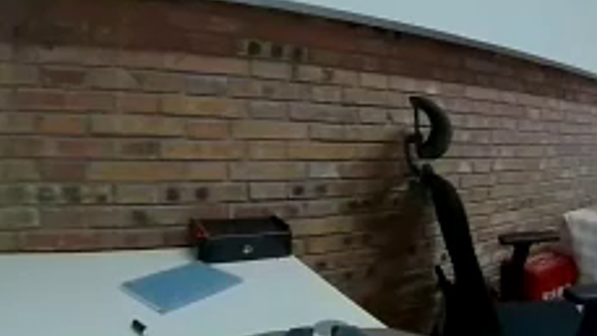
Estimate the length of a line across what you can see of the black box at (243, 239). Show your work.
True span ≈ 24.3 cm
Edges: (194, 241), (290, 238)
Span in pixels = √((290 - 194)² + (241 - 238)²) = 96 px
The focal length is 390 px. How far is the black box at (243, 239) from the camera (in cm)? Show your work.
Distance from the camera = focal length × true span / span in pixels = 390 × 24.3 / 96 = 98.7 cm
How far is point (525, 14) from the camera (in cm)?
144.1
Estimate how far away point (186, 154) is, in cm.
102.5
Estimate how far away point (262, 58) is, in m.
1.11
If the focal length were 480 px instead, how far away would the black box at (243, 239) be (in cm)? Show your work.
Distance from the camera = focal length × true span / span in pixels = 480 × 24.3 / 96 = 121.5 cm
